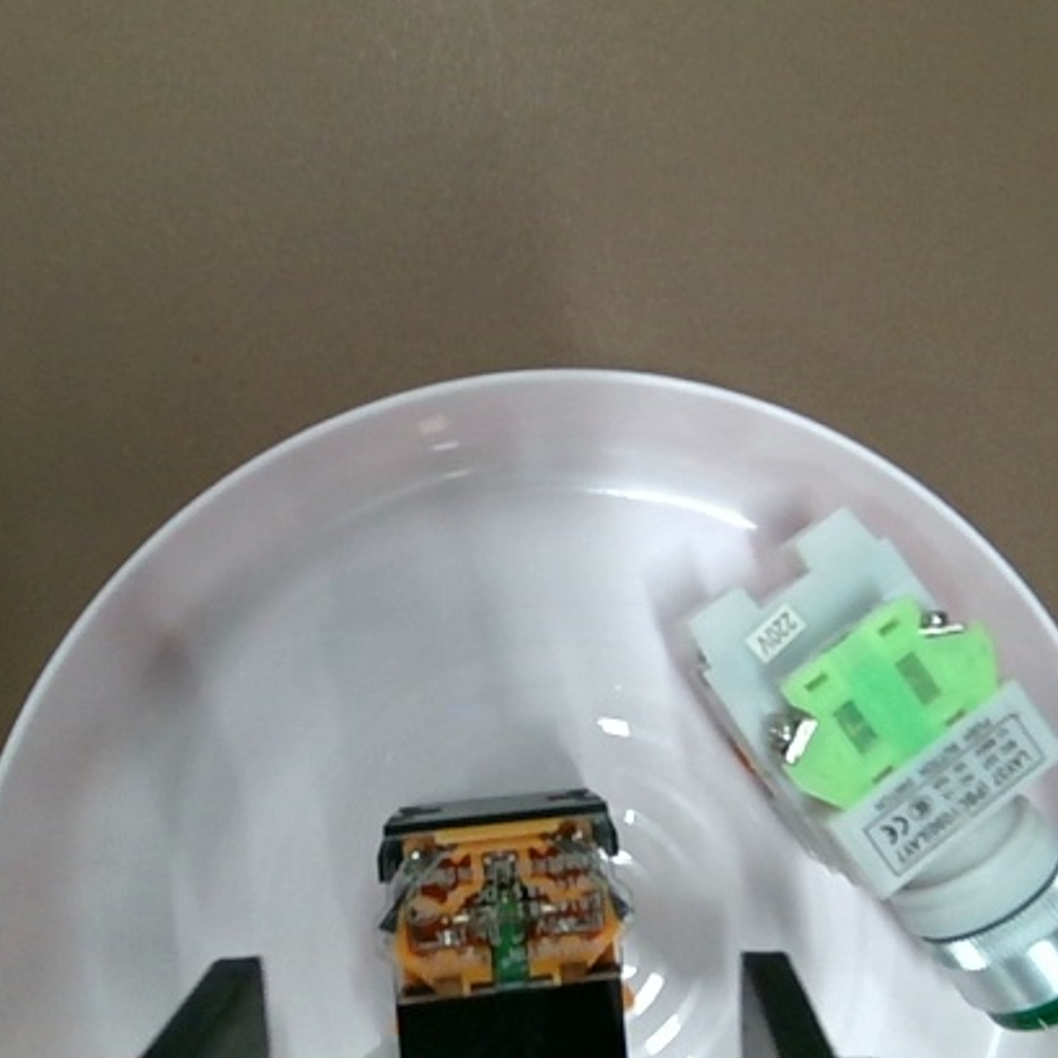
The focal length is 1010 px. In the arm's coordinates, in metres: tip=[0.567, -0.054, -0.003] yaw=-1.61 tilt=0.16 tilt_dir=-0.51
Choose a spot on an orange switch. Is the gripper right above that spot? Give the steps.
Orange switch: pixel (500, 929)
Where the gripper would land: (501, 989)
Error right in the image: about -0.001 m
Error up in the image: about 0.015 m
Image right, in the arm's axes = (cos(yaw), sin(yaw)) = (cos(-1.61), sin(-1.61)) = (-0.039, -0.999)
Image up, in the arm's axes = (-sin(yaw), cos(yaw)) = (0.999, -0.039)
Move = error right * image right + error up * image up = -0.001 * (-0.039, -0.999) + 0.015 * (0.999, -0.039) = (0.015, 0.000) m
Goal = tip + move = (0.567, -0.054) + (0.015, 0.000) = (0.582, -0.054) m
Length of the move = sqrt(0.015^2 + 0.000^2) = 0.015 m
Lined up (within 0.02 m)? 0.015 < 0.02, so yes
